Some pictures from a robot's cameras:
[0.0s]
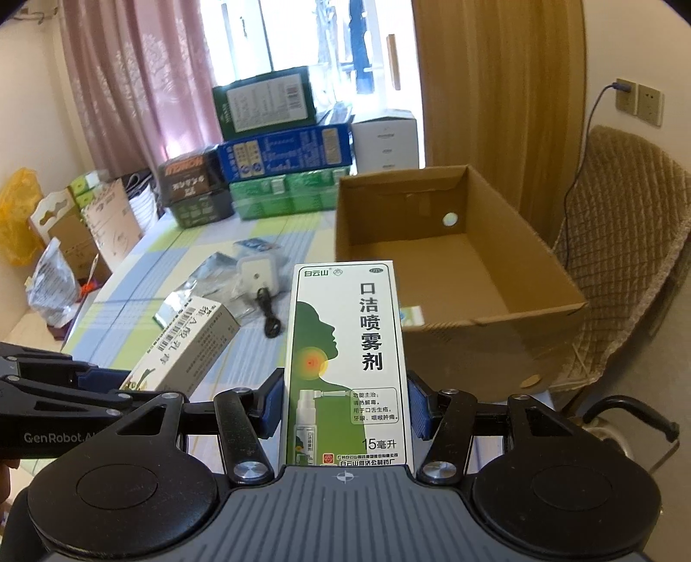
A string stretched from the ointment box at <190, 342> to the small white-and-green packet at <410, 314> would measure 25.7 centimetres.
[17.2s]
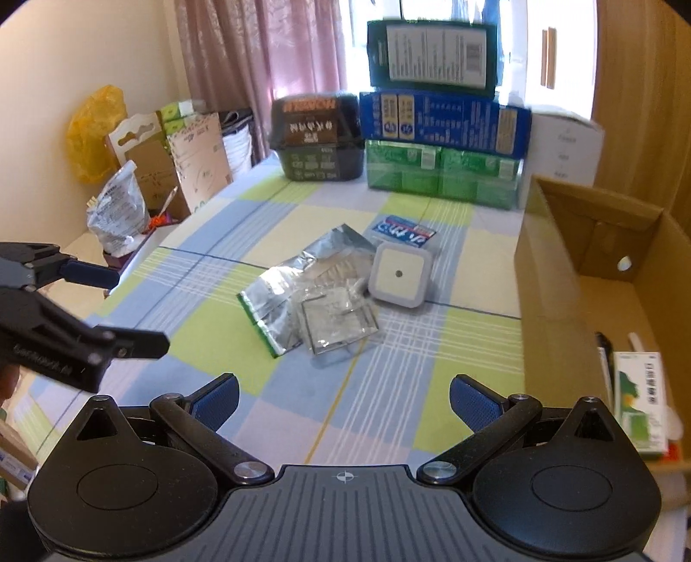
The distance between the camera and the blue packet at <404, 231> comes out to 39.8 centimetres.
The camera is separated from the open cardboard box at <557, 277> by 20.9 centimetres.
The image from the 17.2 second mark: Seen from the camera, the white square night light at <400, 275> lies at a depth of 33.8 centimetres.
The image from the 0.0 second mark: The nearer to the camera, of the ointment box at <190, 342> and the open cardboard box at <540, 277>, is the ointment box.
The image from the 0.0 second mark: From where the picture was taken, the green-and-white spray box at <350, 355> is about 12.8 centimetres away.
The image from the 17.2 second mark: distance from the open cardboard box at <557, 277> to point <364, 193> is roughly 40.4 centimetres
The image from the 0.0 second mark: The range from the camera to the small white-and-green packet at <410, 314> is 37.1 centimetres.
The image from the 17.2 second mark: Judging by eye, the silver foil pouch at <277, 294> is 32.3 centimetres from the camera.
